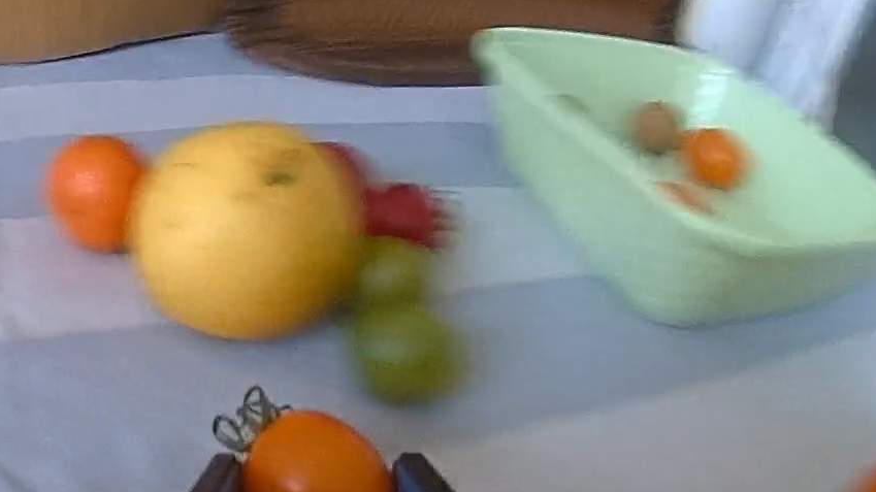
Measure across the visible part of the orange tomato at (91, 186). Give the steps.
Actual span: about 3.5 cm
Opposite edges: (77, 243), (104, 136)
Span in the image = sqrt((104 - 77)^2 + (243 - 136)^2) = 110 px
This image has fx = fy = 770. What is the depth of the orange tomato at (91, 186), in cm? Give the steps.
Distance = focal length * actual span / span in the image = 770 * 3.5 / 110 = 24.5 cm
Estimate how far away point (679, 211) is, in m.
0.228
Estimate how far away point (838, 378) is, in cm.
26.6
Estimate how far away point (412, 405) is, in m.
0.220
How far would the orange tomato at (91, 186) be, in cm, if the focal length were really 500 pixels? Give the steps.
Distance = focal length * actual span / span in the image = 500 * 3.5 / 110 = 15.9 cm
